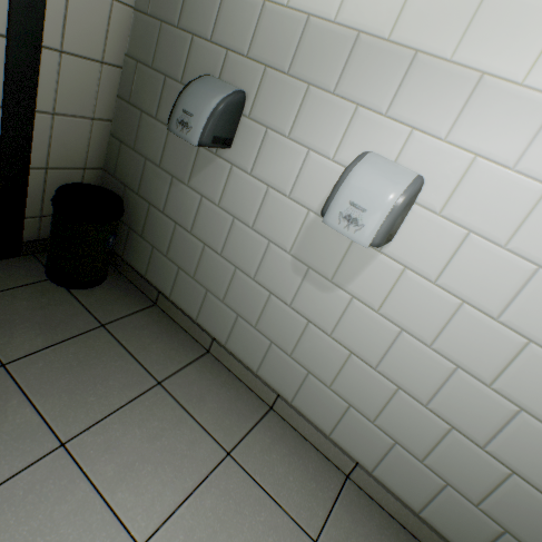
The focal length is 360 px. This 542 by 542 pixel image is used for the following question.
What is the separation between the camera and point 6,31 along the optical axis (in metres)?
1.57

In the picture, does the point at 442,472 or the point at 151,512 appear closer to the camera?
the point at 151,512

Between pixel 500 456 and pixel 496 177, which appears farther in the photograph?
pixel 500 456

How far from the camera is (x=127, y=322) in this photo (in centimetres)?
218

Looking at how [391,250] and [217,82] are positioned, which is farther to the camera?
[217,82]

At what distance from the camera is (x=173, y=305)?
2309mm

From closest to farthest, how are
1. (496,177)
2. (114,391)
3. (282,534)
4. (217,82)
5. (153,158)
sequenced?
(496,177) → (282,534) → (217,82) → (114,391) → (153,158)

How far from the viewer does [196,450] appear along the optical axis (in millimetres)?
1710

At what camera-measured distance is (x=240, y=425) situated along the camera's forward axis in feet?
6.25

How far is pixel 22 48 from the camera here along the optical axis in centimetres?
164

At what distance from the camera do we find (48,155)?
81.0 inches

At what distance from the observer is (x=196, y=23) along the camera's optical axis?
1.74 meters

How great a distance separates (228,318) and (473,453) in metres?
1.31

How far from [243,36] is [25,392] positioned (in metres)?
1.91

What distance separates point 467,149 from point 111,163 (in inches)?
82.9

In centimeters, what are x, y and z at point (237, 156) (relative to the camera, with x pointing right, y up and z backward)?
(-17, 60, -180)

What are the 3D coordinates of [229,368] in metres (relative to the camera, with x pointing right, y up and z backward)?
(-0.24, -0.57, -2.17)

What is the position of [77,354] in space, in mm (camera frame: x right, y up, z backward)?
(-996, -420, -1874)

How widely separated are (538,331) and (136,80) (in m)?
2.36

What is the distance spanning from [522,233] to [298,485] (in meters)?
1.46

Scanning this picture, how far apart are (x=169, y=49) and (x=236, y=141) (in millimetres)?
678

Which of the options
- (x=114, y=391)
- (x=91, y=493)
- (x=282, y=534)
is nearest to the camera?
(x=91, y=493)

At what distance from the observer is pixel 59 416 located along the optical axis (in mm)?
1597
